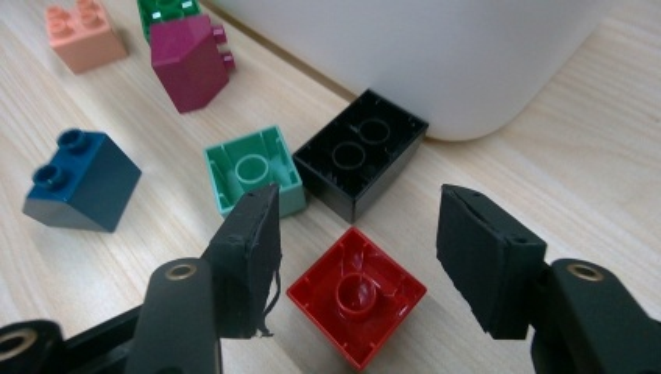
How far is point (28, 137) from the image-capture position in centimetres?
17.2

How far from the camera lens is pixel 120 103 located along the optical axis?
0.182m

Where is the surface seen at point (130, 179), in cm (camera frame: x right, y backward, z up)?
(-8.9, -15.0, 0.3)

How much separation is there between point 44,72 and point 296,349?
0.702ft

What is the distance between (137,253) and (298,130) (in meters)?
0.089

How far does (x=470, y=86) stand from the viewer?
12.0cm

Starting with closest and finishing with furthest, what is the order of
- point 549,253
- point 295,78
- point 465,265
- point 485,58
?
1. point 465,265
2. point 485,58
3. point 549,253
4. point 295,78

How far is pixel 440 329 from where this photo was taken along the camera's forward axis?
120 millimetres

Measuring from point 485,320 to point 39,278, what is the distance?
162 mm

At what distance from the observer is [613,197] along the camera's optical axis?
5.64 inches

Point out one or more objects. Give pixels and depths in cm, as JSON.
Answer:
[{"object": "black brick", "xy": [359, 151], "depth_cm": 13.5}, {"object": "upturned red brick", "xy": [356, 290], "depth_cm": 11.0}]

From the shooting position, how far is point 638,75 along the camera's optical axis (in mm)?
179

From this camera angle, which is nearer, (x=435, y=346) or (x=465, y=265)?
(x=465, y=265)

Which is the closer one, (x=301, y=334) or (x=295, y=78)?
(x=301, y=334)

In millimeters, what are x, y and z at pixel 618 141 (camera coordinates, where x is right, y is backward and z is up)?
(136, -158, 21)

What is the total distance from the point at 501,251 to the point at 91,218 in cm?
14.3

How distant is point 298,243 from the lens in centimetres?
13.8

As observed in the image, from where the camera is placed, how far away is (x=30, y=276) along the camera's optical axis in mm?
134
